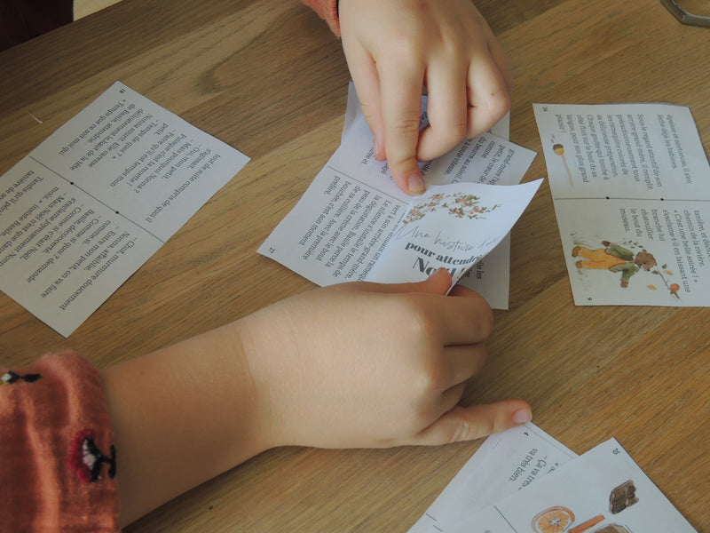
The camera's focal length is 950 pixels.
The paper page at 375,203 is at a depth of 48.3 centimeters.
